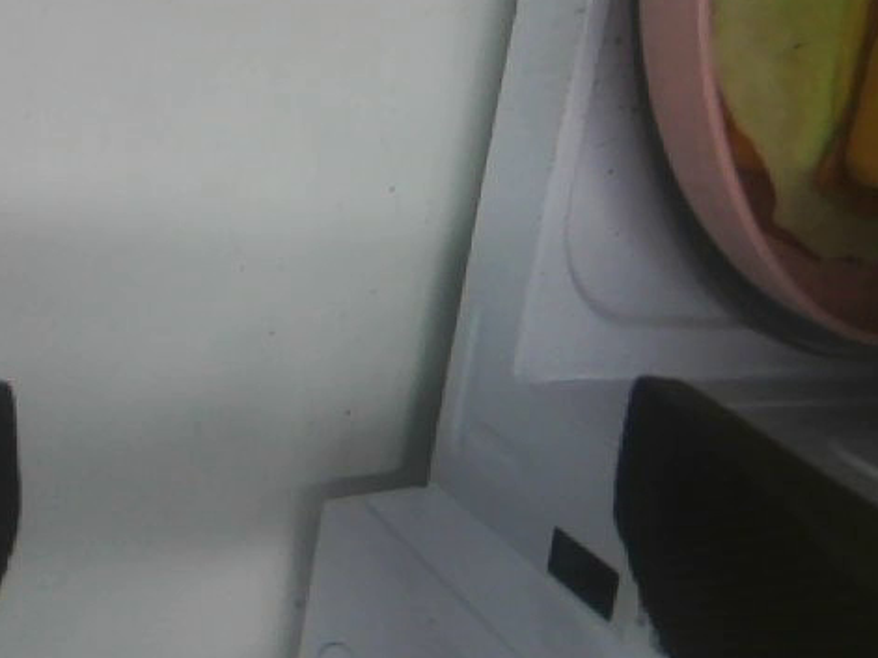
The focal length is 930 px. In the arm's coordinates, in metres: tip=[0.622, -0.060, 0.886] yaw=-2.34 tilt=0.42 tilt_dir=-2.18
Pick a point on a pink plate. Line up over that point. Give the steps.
Pink plate: at (865, 302)
Where the gripper would land: (91, 183)
Gap right in the picture: about 0.190 m
Gap up in the picture: about -0.032 m
Picture right, in the arm's axes = (cos(yaw), sin(yaw)) = (cos(-2.34), sin(-2.34)) = (-0.696, -0.718)
Picture up, in the arm's axes = (-sin(yaw), cos(yaw)) = (0.718, -0.696)
Move = gap right * picture right + gap up * picture up = 0.190 * (-0.696, -0.718) + (-0.032) * (0.718, -0.696) = (-0.155, -0.114) m
Target = tip + move = (0.622, -0.060) + (-0.155, -0.114) = (0.467, -0.174) m
Length of the move = sqrt((-0.155)^2 + (-0.114)^2) = 0.192 m
Lined up to begin with (within 0.02 m)? 0.192 >= 0.02, so no
